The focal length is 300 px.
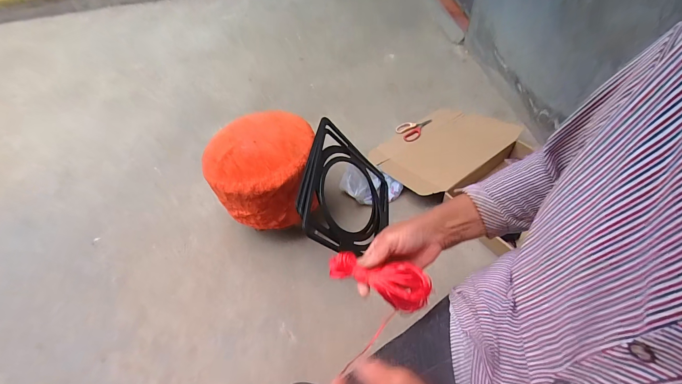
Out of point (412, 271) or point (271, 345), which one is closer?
point (412, 271)

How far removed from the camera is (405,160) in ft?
3.429

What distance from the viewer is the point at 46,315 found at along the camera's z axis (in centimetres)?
83.4

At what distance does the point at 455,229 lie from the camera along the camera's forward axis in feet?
1.431

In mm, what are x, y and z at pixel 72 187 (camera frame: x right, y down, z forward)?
(-1008, -19, 1138)

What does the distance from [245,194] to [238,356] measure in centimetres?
39.6

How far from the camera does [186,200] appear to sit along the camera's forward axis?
3.438ft

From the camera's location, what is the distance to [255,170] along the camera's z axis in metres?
0.724

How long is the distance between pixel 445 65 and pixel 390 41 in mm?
270

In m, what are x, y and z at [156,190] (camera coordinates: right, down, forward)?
(-0.659, -0.006, 1.084)

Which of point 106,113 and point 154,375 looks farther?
point 106,113

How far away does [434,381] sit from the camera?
396 mm

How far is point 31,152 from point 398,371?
167.3 cm

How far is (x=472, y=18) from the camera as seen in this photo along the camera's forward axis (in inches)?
47.16

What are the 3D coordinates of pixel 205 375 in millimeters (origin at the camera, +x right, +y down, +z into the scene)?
(-324, 439, 726)

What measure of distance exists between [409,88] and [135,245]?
3.875 feet

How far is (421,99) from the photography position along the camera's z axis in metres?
1.302

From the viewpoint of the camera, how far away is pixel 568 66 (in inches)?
33.07

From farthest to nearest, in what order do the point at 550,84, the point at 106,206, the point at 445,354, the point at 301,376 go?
the point at 106,206
the point at 550,84
the point at 301,376
the point at 445,354

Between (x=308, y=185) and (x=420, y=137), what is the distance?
54.0 cm

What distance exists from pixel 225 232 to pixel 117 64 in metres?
1.354

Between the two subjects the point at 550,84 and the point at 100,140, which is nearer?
the point at 550,84

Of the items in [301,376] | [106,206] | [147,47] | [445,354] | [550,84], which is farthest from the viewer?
[147,47]
